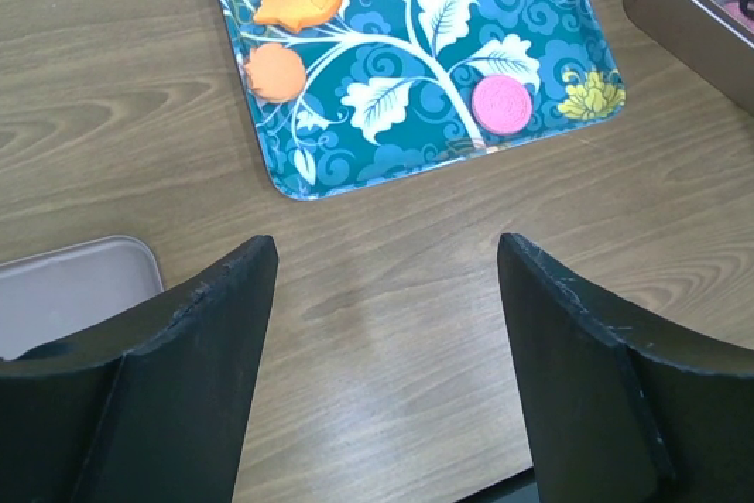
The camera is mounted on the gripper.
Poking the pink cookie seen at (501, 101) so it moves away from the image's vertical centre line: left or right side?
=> left
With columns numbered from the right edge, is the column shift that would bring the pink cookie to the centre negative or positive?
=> positive
